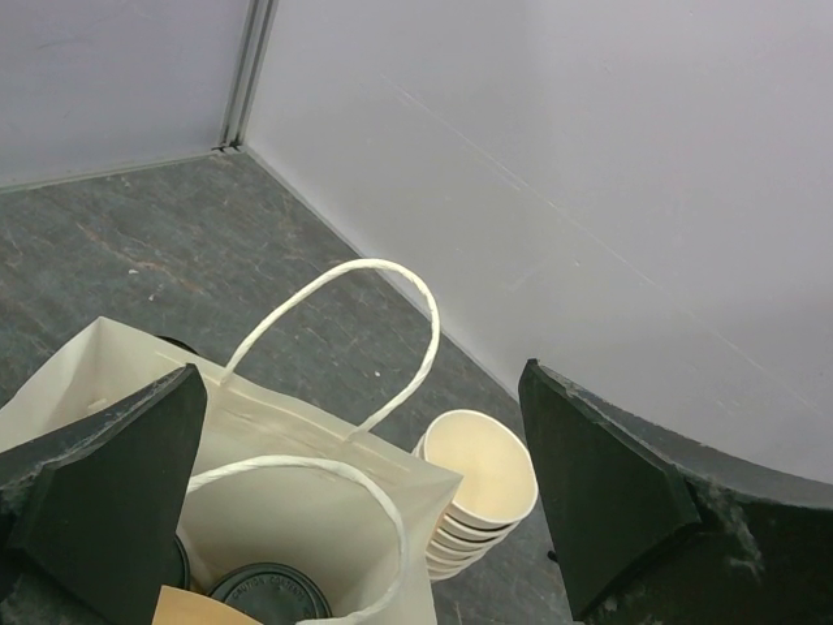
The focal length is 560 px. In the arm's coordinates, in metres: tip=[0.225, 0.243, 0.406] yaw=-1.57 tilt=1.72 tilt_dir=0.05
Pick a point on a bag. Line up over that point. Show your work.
Bag: pixel (329, 534)
Spot straight below the gripper: below the picture
Gap right in the picture ≈ 0.058 m
Gap up in the picture ≈ 0.071 m
Picture right, in the arm's axes = (cos(yaw), sin(yaw)) = (cos(-1.57), sin(-1.57)) = (0.001, -1.000)
Picture up, in the arm's axes = (-sin(yaw), cos(yaw)) = (1.000, 0.001)
Move = gap right × picture right + gap up × picture up = 0.058 × (0.001, -1.000) + 0.071 × (1.000, 0.001) = (0.071, -0.058) m
New position = tip + move = (0.225, 0.243) + (0.071, -0.058) = (0.296, 0.185) m
Distance to move = √(0.071² + (-0.058)²) = 0.092 m
Lined up to begin with (within 0.02 m)? 0.092 ≥ 0.02, so no
